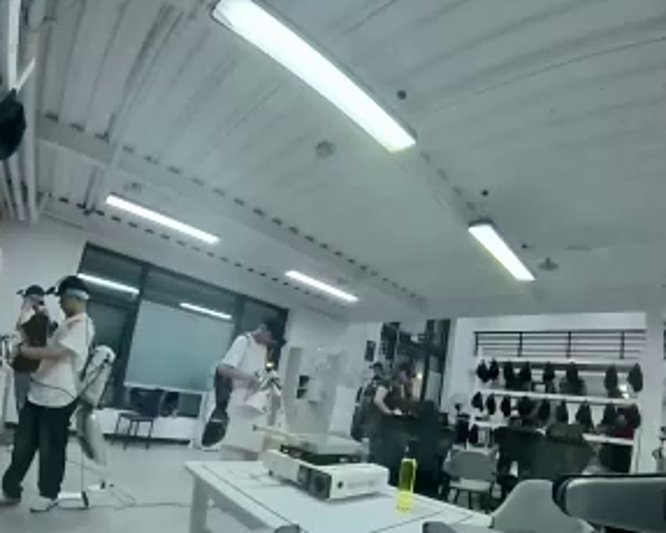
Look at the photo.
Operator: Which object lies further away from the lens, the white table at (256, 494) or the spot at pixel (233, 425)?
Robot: spot at pixel (233, 425)
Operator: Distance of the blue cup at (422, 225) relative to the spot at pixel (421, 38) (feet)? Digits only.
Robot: blue cup not visible
